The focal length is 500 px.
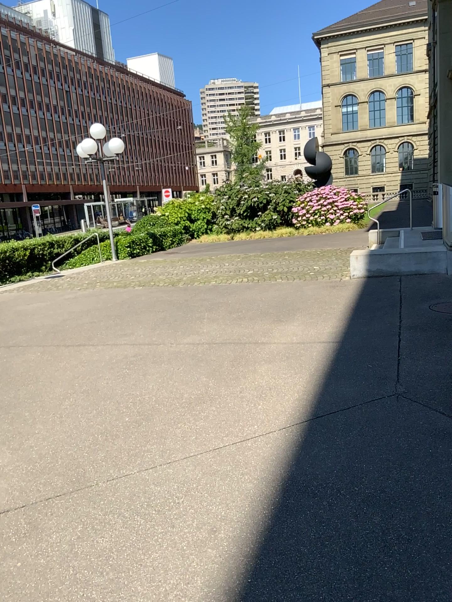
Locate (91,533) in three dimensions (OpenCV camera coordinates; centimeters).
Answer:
(-65, 116, 243)

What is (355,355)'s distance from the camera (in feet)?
15.2

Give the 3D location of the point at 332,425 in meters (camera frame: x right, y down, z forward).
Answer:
(0.70, 0.86, 3.29)

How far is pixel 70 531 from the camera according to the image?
8.09 feet

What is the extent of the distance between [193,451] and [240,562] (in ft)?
3.34

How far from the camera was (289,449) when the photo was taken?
10.0ft

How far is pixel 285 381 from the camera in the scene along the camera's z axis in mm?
4184

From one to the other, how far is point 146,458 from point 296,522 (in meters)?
1.08

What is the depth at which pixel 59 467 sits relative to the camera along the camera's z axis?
3053 mm

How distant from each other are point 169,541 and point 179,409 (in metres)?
1.49

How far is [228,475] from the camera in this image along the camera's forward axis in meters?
2.84

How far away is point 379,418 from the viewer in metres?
3.33

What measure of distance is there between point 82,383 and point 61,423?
88 centimetres

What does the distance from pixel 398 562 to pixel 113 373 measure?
10.7ft

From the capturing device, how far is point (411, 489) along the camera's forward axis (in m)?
2.53

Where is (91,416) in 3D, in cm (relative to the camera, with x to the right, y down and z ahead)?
(-100, 92, 378)

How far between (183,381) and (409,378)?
187 cm

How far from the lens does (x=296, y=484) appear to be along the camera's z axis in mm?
2682
